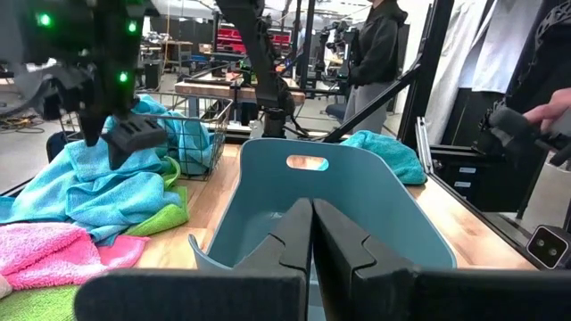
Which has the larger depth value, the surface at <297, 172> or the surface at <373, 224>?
the surface at <297, 172>
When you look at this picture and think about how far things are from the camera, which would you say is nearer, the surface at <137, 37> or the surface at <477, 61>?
the surface at <137, 37>
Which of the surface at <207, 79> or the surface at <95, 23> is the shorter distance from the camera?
the surface at <95, 23>
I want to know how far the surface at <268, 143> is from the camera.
41.3cm
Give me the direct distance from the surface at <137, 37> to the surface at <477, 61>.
339.9cm
